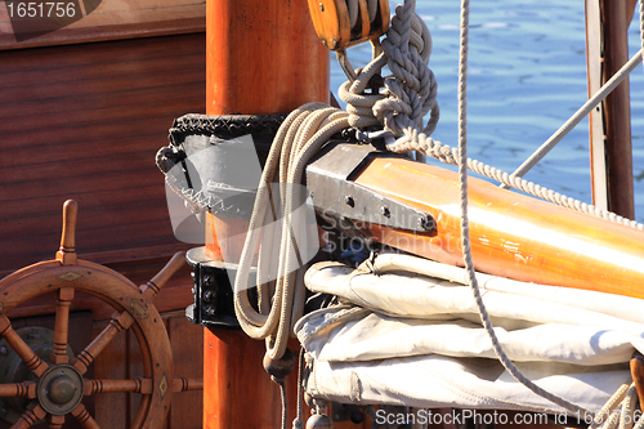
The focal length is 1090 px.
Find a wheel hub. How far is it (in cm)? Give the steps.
Pixel: (59, 389)
Edges: (49, 412), (71, 366)
Apparent size = sqrt((71 - 49)^2 + (412 - 366)^2) = 51 px
Real size: about 13.9 cm
Depth = focal length * real size / apparent size = 1090 * 13.9 / 51 = 297.1 cm
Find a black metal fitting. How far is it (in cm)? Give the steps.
Pixel: (211, 293)
Edges: (201, 247), (219, 327)
Apparent size = sqrt((219 - 201)^2 + (327 - 247)^2) = 82 px
Real size: about 16.3 cm
Depth = focal length * real size / apparent size = 1090 * 16.3 / 82 = 216.7 cm
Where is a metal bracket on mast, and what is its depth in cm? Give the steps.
Pixel: (354, 195)
Edges: (312, 161), (429, 231)
Apparent size = sqrt((429 - 312)^2 + (231 - 161)^2) = 136 px
Real size: about 24.2 cm
Depth = focal length * real size / apparent size = 1090 * 24.2 / 136 = 194.0 cm
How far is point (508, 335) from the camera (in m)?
1.569
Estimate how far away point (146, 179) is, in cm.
352.7
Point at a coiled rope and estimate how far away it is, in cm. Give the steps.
Pixel: (287, 260)
Edges: (267, 353), (311, 103)
Apparent size = sqrt((311 - 267)^2 + (353 - 103)^2) = 254 px
Real size: about 47.5 cm
Depth = focal length * real size / apparent size = 1090 * 47.5 / 254 = 203.8 cm
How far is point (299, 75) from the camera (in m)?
2.147
